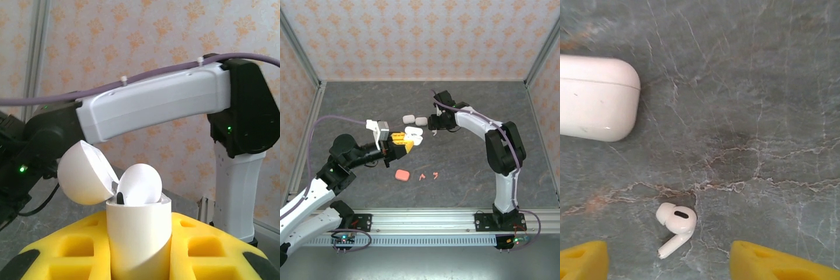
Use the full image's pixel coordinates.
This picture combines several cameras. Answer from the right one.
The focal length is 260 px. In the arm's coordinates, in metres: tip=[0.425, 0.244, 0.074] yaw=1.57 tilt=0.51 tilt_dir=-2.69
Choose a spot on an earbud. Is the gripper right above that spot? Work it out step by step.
Earbud: pixel (676, 227)
Where the gripper would land: (686, 224)
Offset right in the image ≈ -0.006 m
Offset up in the image ≈ -0.002 m
Image right, in the arm's axes = (cos(yaw), sin(yaw)) = (cos(1.57), sin(1.57)) = (0.001, 1.000)
Image up, in the arm's axes = (-sin(yaw), cos(yaw)) = (-1.000, 0.001)
Move = offset right × image right + offset up × image up = -0.006 × (0.001, 1.000) + (-0.002) × (-1.000, 0.001) = (0.002, -0.006) m
New position = tip + move = (0.425, 0.244) + (0.002, -0.006) = (0.427, 0.238) m
Length of the move = √(0.002² + (-0.006)²) = 0.006 m
Lined up (within 0.02 m)? 0.006 < 0.02, so yes
